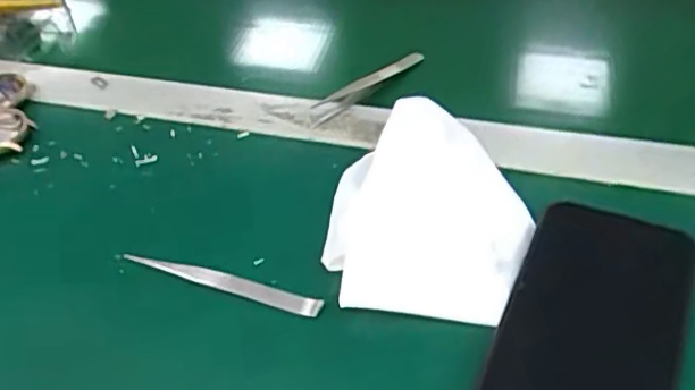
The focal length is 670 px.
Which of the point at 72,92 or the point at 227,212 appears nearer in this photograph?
the point at 227,212

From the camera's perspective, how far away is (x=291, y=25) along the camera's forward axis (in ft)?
5.443

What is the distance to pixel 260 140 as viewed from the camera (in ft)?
1.423

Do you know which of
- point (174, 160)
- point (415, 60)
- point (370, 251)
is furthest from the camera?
point (415, 60)

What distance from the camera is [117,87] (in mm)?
499

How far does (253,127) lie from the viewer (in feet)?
1.449

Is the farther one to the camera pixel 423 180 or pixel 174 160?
pixel 174 160

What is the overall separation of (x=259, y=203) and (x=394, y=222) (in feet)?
0.348

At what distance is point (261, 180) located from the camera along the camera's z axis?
0.433 meters

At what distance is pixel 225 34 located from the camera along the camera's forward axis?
5.017 feet

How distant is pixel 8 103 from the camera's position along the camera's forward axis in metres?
0.471

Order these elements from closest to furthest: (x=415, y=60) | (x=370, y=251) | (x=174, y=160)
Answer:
(x=370, y=251)
(x=174, y=160)
(x=415, y=60)

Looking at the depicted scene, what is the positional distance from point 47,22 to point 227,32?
37.64 inches

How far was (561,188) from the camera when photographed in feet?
1.225

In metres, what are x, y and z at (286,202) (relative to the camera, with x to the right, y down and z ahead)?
(-0.040, 0.005, 0.438)

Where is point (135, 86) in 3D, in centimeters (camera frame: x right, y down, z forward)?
(-16.0, -8.2, 50.5)

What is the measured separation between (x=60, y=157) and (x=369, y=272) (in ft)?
0.743

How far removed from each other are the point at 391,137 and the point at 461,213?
0.061 meters

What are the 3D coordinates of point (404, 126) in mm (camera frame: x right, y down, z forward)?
(32, -38, 366)

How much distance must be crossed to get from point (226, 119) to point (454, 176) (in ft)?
0.535

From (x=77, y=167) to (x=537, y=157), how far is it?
0.948ft

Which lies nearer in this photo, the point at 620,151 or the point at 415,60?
the point at 620,151

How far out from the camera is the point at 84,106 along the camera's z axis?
495mm
